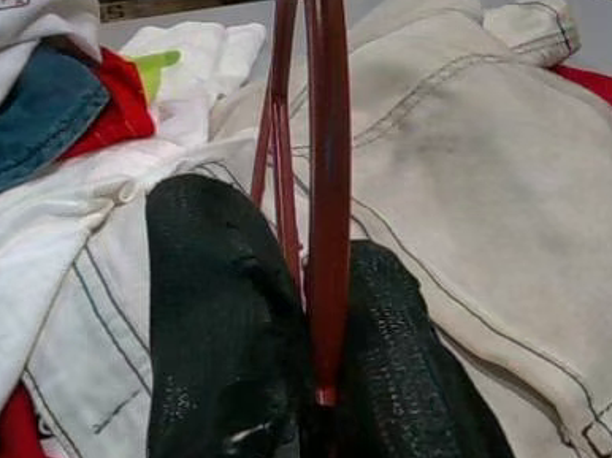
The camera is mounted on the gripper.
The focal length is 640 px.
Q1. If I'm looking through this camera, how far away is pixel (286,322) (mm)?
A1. The depth is 67 millimetres.

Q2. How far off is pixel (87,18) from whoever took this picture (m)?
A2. I'd estimate 0.327 metres.

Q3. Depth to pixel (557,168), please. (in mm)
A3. Estimated at 219 millimetres.

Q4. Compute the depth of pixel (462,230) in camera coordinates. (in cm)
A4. It's 20.7 centimetres away.

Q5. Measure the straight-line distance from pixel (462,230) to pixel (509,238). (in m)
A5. Around 0.015 metres.

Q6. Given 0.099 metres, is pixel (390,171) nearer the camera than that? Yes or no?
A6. no

